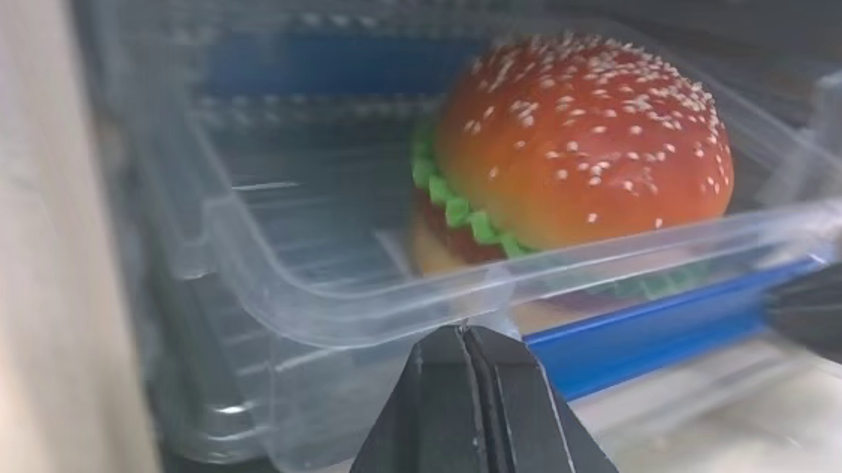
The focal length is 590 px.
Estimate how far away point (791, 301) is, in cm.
15.9
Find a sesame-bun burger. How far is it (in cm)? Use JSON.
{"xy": [570, 139], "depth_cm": 16.2}
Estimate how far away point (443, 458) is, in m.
0.064
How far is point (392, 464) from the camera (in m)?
0.067
